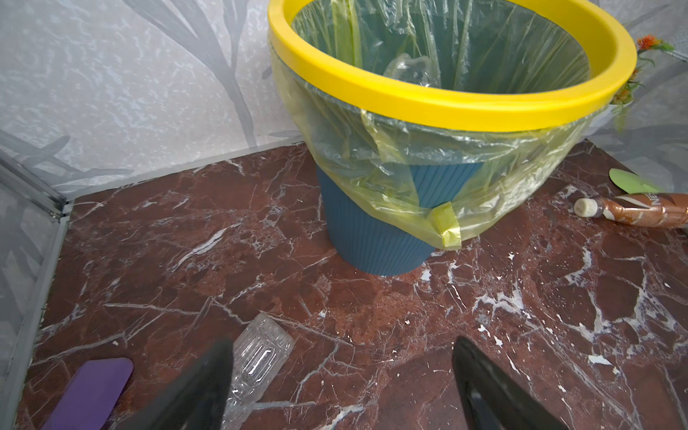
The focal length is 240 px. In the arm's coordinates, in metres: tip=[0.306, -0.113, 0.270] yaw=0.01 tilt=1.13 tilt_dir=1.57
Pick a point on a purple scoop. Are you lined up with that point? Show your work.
Purple scoop: at (84, 406)
Going straight down, the gripper lands at: (337, 392)
Offset right in the image: about -0.284 m
Offset up in the image: about -0.013 m
Image right, in the arm's axes = (cos(yaw), sin(yaw)) = (cos(0.01), sin(0.01)) = (1.000, 0.010)
Image up, in the arm's axes = (-sin(yaw), cos(yaw)) = (-0.010, 1.000)
Move = offset right * image right + offset up * image up = -0.284 * (1.000, 0.010) + (-0.013) * (-0.010, 1.000) = (-0.284, -0.016) m
New position = tip + move = (0.306, -0.113) + (-0.284, -0.016) = (0.022, -0.129) m
Length of the move = sqrt((-0.284)^2 + (-0.016)^2) = 0.284 m
Lined up (within 0.02 m)? 0.284 >= 0.02, so no
